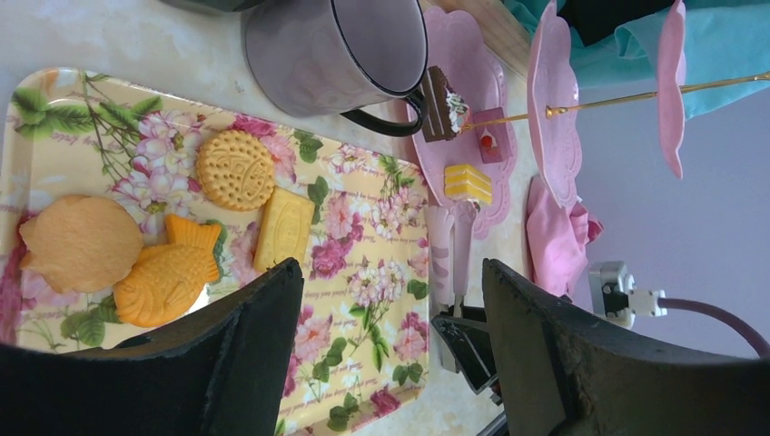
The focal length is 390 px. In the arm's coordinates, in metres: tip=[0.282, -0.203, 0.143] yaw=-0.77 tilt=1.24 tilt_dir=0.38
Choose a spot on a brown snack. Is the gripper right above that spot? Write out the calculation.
Brown snack: at (236, 170)
Spot straight below the gripper: (224, 274)
Gap right in the picture: about -0.005 m, after correcting for the viewing angle (in raw pixels, the point is right of the landing spot)
Gap up in the picture: about 0.059 m
Picture right, in the arm's axes = (cos(yaw), sin(yaw)) = (cos(-0.77), sin(-0.77)) = (0.718, -0.696)
Picture up, in the arm's axes = (-sin(yaw), cos(yaw)) = (0.696, 0.718)
Move = gap right * picture right + gap up * picture up = -0.005 * (0.718, -0.696) + 0.059 * (0.696, 0.718) = (0.037, 0.046) m
New position = tip + move = (0.282, -0.203) + (0.037, 0.046) = (0.319, -0.157) m
Distance to move = sqrt(0.037^2 + 0.046^2) = 0.059 m
Lined up (within 0.02 m)? 0.059 >= 0.02, so no
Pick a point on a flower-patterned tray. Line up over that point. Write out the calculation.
Flower-patterned tray: at (105, 136)
Spot straight below the gripper: (224, 274)
Gap right in the picture: about -0.068 m
Gap up in the picture: about 0.064 m
Picture right, in the arm's axes = (cos(yaw), sin(yaw)) = (cos(-0.77), sin(-0.77)) = (0.718, -0.696)
Picture up, in the arm's axes = (-sin(yaw), cos(yaw)) = (0.696, 0.718)
Move = gap right * picture right + gap up * picture up = -0.068 * (0.718, -0.696) + 0.064 * (0.696, 0.718) = (-0.004, 0.093) m
New position = tip + move = (0.282, -0.203) + (-0.004, 0.093) = (0.278, -0.110) m
Distance to move = sqrt((-0.004)^2 + 0.093^2) = 0.093 m
Lined up before the move (within 0.02 m)? 0.093 >= 0.02, so no
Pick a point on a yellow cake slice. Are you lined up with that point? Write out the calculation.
Yellow cake slice: at (466, 182)
Spot straight below the gripper: (224, 274)
Gap right in the picture: about 0.241 m
Gap up in the picture: about 0.100 m
Picture right, in the arm's axes = (cos(yaw), sin(yaw)) = (cos(-0.77), sin(-0.77)) = (0.718, -0.696)
Picture up, in the arm's axes = (-sin(yaw), cos(yaw)) = (0.696, 0.718)
Move = gap right * picture right + gap up * picture up = 0.241 * (0.718, -0.696) + 0.100 * (0.696, 0.718) = (0.243, -0.096) m
New position = tip + move = (0.282, -0.203) + (0.243, -0.096) = (0.525, -0.299) m
Distance to move = sqrt(0.243^2 + (-0.096)^2) = 0.261 m
Lined up (within 0.02 m)? 0.261 >= 0.02, so no
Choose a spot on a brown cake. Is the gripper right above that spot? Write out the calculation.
Brown cake: at (448, 115)
Spot straight below the gripper: (224, 274)
Gap right in the picture: about 0.192 m
Gap up in the picture: about 0.154 m
Picture right, in the arm's axes = (cos(yaw), sin(yaw)) = (cos(-0.77), sin(-0.77)) = (0.718, -0.696)
Picture up, in the arm's axes = (-sin(yaw), cos(yaw)) = (0.696, 0.718)
Move = gap right * picture right + gap up * picture up = 0.192 * (0.718, -0.696) + 0.154 * (0.696, 0.718) = (0.245, -0.023) m
New position = tip + move = (0.282, -0.203) + (0.245, -0.023) = (0.527, -0.226) m
Distance to move = sqrt(0.245^2 + (-0.023)^2) = 0.246 m
Lined up (within 0.02 m)? 0.246 >= 0.02, so no
